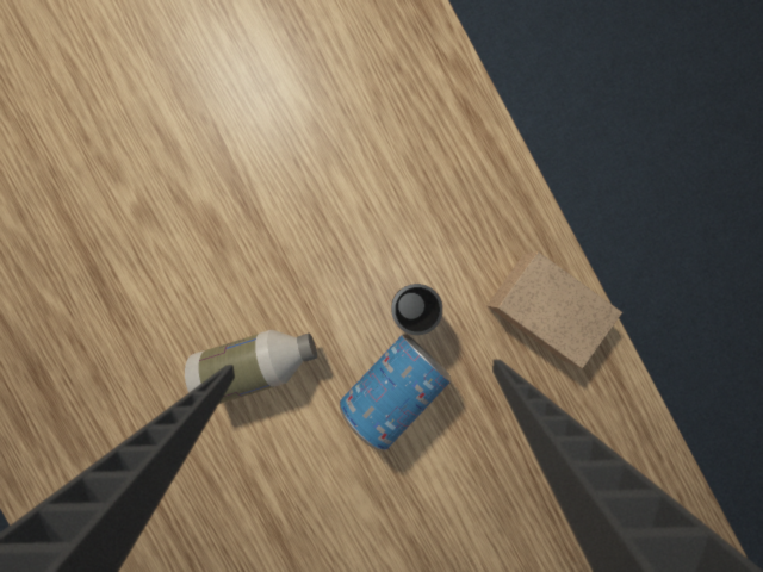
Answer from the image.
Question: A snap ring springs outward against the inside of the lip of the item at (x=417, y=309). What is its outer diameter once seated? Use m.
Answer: About 0.047 m.

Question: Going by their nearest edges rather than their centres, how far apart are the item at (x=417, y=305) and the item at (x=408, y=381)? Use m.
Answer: About 0.005 m.

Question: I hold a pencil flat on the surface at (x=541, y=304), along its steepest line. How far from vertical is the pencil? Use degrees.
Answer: About 90 deg.

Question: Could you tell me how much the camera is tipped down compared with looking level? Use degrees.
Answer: About 89 deg.

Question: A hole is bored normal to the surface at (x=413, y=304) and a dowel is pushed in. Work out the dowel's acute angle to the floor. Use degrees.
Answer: About 90 deg.

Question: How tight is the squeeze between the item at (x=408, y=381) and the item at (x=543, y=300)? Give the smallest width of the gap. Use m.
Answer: About 0.091 m.

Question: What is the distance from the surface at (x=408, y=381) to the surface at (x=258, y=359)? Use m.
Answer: About 0.158 m.

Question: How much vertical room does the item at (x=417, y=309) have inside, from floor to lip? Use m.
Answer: About 0.062 m.

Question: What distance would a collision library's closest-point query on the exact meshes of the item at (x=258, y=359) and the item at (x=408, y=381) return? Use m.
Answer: About 0.052 m.

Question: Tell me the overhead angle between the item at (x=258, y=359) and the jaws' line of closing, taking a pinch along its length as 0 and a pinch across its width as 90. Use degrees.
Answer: About 16 deg.

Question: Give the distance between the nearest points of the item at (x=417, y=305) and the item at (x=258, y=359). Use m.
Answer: About 0.096 m.

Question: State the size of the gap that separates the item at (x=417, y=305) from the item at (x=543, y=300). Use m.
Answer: About 0.066 m.

